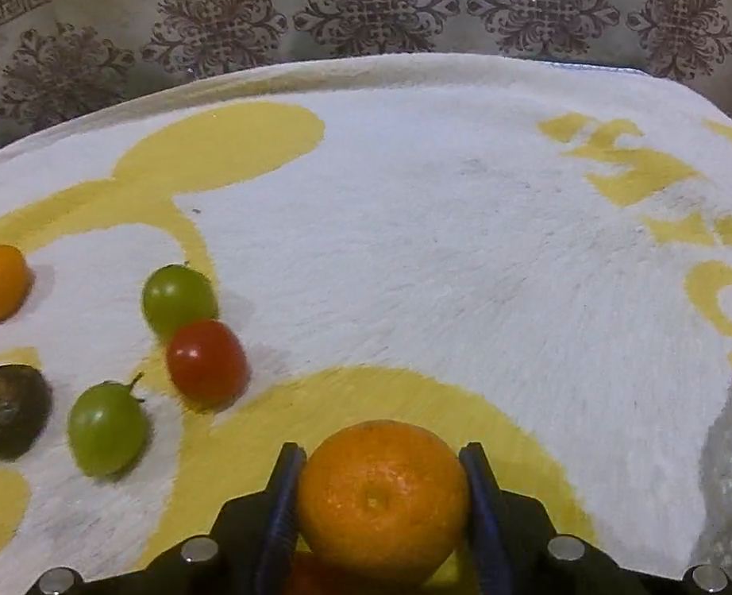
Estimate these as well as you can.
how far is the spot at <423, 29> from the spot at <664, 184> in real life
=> about 29.3 centimetres
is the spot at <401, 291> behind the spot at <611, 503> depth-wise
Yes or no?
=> yes
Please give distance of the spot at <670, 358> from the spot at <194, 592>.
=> about 16.1 centimetres
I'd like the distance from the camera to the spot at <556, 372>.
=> about 15.2 centimetres
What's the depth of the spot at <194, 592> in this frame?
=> about 6.4 centimetres
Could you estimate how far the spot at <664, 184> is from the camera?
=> about 20.6 centimetres
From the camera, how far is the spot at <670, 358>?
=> about 14.7 centimetres
